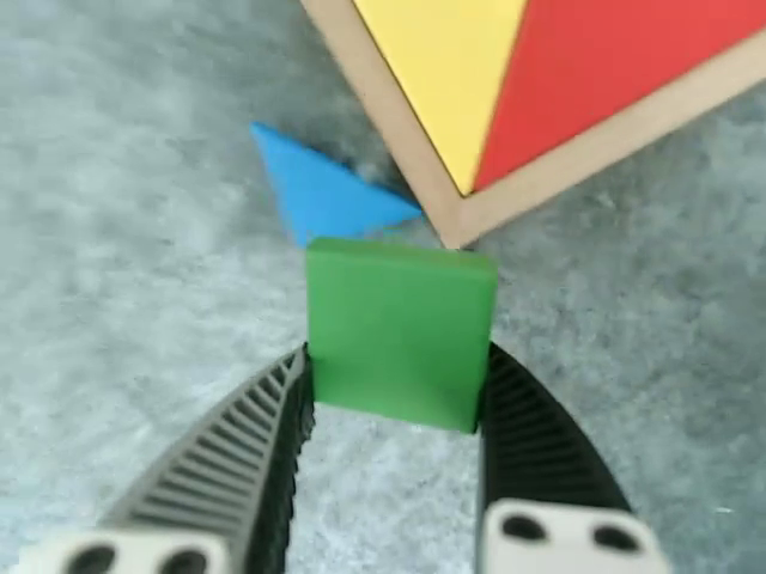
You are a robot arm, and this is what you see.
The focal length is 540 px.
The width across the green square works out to 37mm.
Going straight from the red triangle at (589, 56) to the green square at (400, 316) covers 78mm.
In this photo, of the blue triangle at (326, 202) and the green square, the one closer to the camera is the green square.
